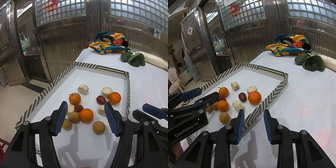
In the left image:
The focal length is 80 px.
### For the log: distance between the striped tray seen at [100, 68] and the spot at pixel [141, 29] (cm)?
58.1 cm

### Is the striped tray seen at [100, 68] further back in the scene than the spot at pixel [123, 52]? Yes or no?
no

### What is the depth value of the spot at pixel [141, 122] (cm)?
9.0 cm

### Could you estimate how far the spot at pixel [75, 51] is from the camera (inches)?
31.0 in

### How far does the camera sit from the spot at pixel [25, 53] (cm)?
134.3 cm

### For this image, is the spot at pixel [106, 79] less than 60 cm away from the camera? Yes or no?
yes

